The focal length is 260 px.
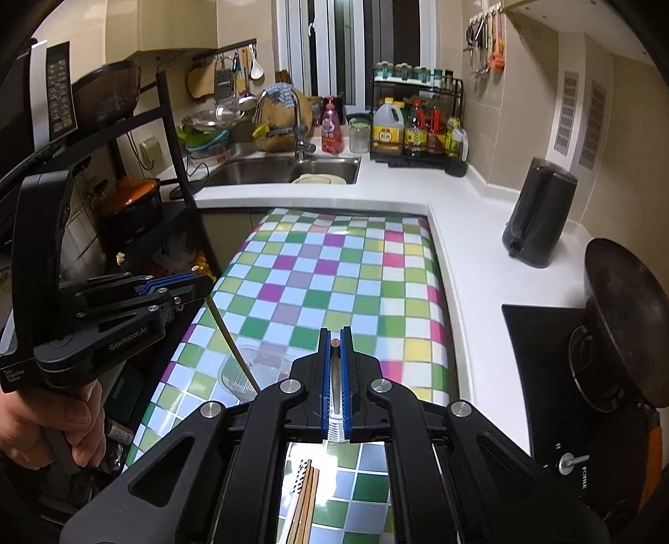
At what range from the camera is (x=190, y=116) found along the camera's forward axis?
3.096 ft

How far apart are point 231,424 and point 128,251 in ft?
2.671

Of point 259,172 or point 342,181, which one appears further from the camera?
point 259,172

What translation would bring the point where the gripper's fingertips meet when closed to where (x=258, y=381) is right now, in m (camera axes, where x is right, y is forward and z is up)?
(-0.128, 0.261, -0.143)

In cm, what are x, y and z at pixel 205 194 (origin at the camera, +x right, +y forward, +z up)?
(-48.2, 84.8, 29.9)

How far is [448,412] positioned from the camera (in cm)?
6.4

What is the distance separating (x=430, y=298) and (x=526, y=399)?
0.946ft

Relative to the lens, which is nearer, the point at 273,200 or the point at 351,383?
the point at 351,383

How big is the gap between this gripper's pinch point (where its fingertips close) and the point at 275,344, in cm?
34.7

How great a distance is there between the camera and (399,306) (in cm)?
49.6

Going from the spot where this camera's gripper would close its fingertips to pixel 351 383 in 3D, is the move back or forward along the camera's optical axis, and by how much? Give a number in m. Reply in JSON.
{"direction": "back", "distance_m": 0.045}

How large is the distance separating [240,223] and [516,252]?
880 millimetres

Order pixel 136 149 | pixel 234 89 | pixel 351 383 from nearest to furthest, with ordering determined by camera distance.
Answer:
pixel 351 383 < pixel 136 149 < pixel 234 89

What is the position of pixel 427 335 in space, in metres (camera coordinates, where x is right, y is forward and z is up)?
(0.171, 0.439, -0.113)

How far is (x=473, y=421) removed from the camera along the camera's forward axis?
0.192 feet

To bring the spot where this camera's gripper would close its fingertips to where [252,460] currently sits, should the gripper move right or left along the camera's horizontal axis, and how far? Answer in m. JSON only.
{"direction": "left", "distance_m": 0.021}

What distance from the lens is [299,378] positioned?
8.7 centimetres

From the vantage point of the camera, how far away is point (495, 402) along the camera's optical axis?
0.941 feet

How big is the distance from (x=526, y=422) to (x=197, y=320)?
627mm

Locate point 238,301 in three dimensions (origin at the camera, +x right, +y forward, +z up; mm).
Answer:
(-202, 518, -58)

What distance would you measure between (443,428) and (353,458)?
31.5cm

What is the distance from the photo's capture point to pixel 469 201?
0.743 meters

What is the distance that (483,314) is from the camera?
409 millimetres

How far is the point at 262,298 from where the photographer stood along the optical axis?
0.527 meters

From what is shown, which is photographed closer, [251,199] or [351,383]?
[351,383]

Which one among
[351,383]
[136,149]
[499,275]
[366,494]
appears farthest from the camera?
[136,149]

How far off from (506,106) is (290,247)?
798mm
